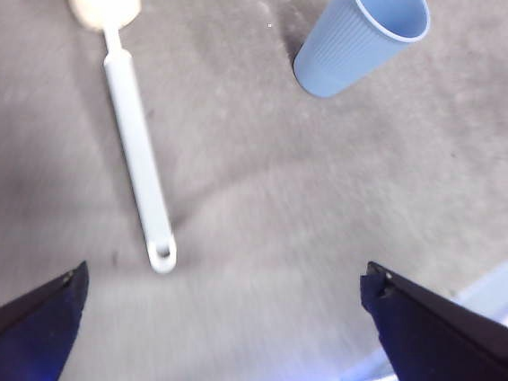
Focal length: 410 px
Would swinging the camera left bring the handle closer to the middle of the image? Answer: Yes
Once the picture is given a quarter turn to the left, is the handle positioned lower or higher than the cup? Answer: Lower
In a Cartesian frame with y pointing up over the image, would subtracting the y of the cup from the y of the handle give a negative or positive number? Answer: Negative
